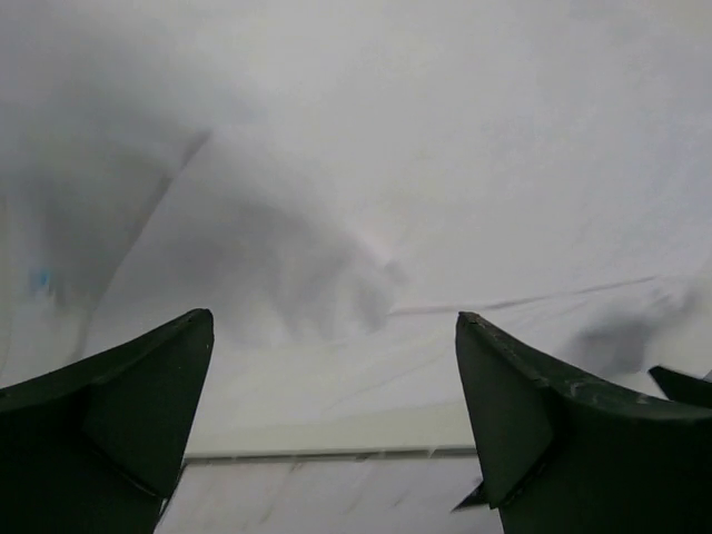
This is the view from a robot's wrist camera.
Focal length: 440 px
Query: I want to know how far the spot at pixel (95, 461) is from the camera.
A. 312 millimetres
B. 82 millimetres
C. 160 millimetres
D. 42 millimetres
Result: B. 82 millimetres
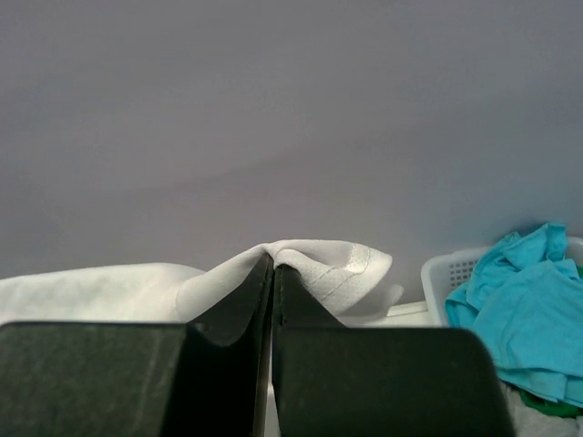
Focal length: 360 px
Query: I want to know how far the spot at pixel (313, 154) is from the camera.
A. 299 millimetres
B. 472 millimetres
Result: B. 472 millimetres
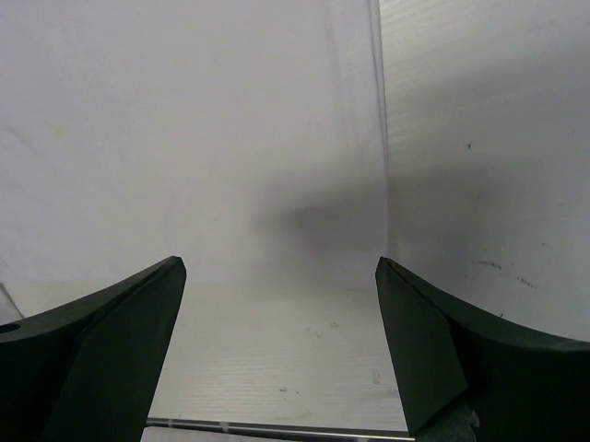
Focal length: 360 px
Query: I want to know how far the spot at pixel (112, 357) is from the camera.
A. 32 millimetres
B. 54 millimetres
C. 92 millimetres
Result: C. 92 millimetres
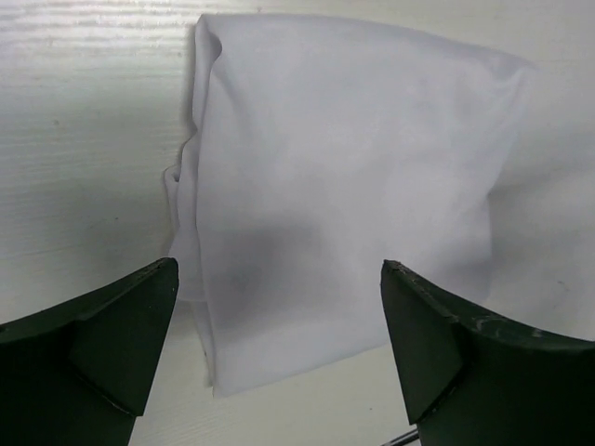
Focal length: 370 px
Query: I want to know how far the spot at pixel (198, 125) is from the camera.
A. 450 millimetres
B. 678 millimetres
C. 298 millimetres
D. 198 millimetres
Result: D. 198 millimetres
